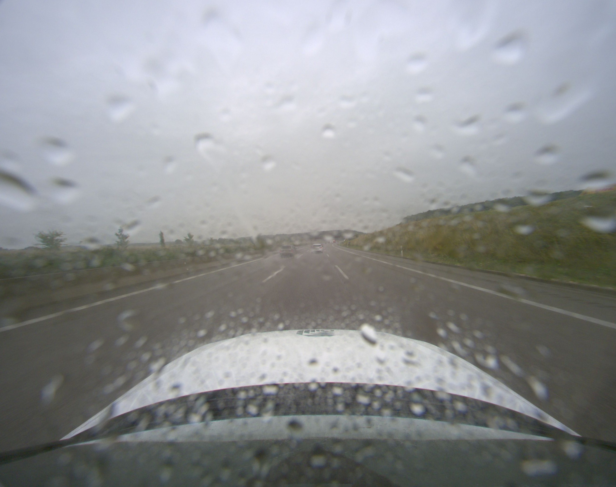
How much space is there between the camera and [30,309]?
18.5ft

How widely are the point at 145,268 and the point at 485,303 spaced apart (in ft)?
39.1

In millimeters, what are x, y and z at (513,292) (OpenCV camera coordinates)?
(5830, 1448, 6667)

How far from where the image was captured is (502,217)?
62.7 ft

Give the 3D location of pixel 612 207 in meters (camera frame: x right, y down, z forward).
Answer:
(14.91, -1.69, 11.44)

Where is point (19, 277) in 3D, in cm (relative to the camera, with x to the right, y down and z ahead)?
(-716, 85, 564)

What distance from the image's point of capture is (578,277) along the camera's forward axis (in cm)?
945

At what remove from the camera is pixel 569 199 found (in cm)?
1566

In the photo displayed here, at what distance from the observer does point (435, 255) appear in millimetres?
21076

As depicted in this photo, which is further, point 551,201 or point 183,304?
point 551,201

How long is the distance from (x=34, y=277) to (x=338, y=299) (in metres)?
7.89

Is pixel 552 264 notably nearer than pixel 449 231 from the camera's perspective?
Yes

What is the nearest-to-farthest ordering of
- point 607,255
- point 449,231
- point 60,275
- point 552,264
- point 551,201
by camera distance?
point 60,275
point 607,255
point 552,264
point 551,201
point 449,231

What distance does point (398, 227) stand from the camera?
49.1m

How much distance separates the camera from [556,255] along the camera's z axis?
447 inches

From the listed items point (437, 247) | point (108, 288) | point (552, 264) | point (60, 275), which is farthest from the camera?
point (437, 247)

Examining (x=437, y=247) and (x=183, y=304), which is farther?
(x=437, y=247)

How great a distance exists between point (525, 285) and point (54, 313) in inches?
519

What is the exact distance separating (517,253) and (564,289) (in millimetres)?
7578

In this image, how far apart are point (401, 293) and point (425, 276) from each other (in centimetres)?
374

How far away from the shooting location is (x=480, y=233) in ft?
60.5

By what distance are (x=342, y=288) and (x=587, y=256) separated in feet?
36.7

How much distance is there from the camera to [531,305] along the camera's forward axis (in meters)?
5.36
